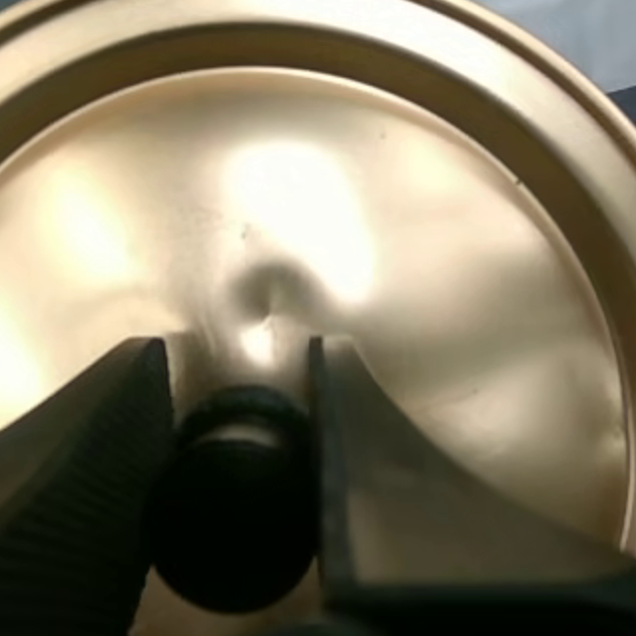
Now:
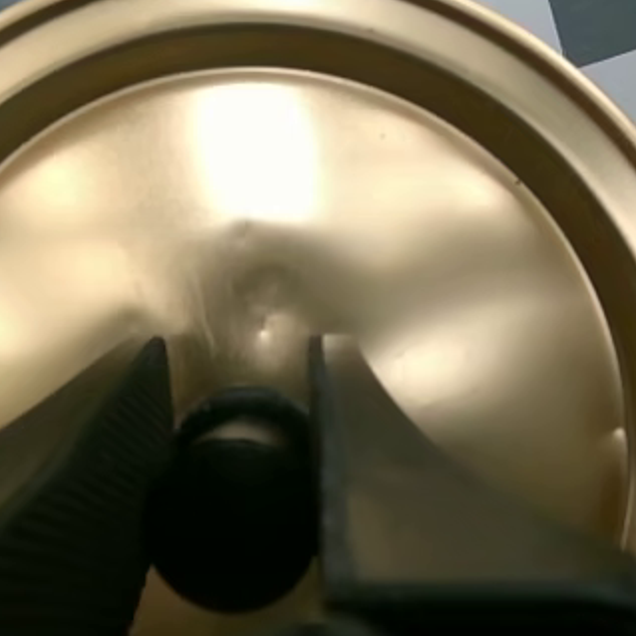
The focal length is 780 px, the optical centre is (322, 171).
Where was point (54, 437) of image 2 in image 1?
on the gripper
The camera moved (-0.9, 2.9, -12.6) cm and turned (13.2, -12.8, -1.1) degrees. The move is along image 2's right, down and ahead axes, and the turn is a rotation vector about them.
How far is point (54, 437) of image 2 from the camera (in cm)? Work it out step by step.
In image 1: it moves with the camera, so can't triangulate
Estimated depth ≈ 8.7 cm
